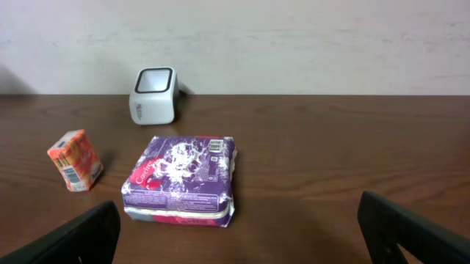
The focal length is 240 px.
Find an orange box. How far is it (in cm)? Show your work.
Position in the image: (72, 154)
Endpoints: (62, 136), (91, 186)
Span in the image = sqrt((91 - 62)^2 + (186 - 136)^2) = 58 px
Actual span ≈ 7.9 cm
Distance = focal length * actual span / span in the image = 240 * 7.9 / 58 = 32.7 cm
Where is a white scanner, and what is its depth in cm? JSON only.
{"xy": [156, 92], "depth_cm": 46.6}
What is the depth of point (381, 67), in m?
0.542
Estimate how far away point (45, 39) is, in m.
0.573
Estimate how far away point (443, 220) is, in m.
0.275
